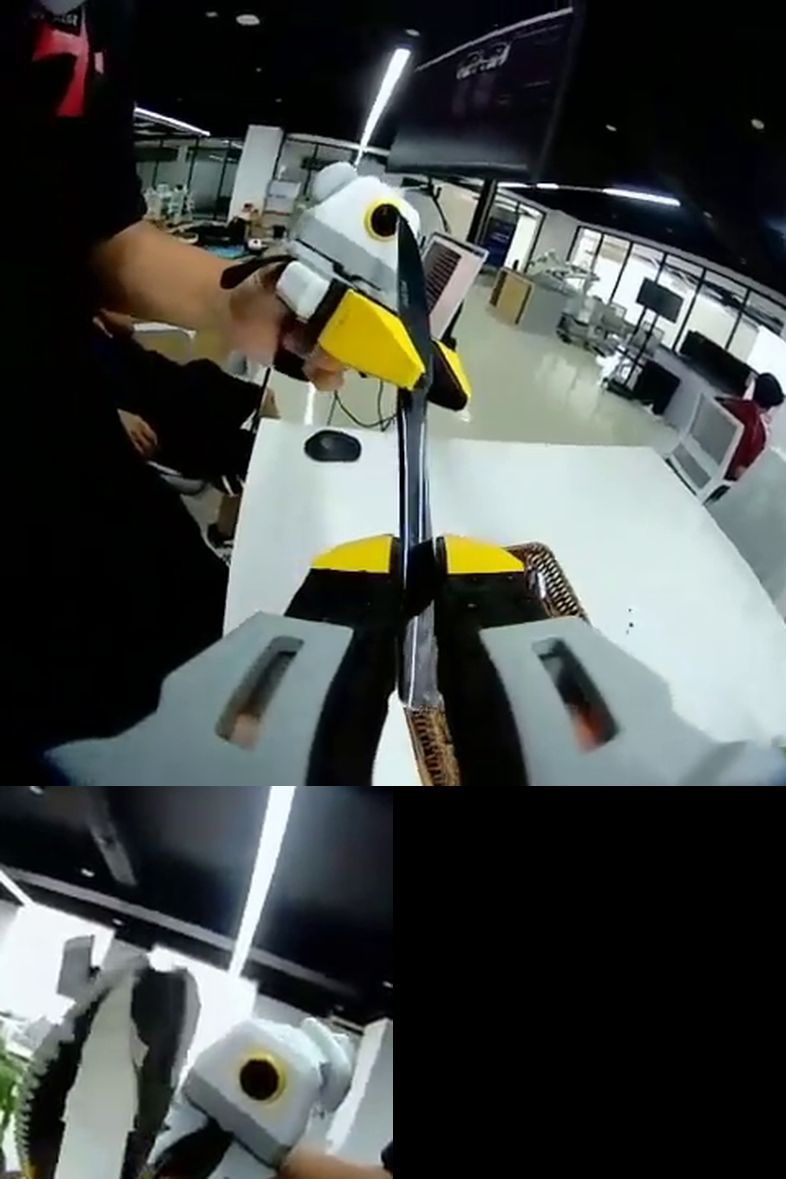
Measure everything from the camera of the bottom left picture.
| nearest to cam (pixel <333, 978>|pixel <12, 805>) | pixel <12, 805> |
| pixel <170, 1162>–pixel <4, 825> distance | 4.94 m |
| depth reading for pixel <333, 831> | 2.61 m |
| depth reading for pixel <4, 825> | 4.27 m |
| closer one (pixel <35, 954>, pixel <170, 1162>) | pixel <170, 1162> |
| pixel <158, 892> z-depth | 4.60 m |
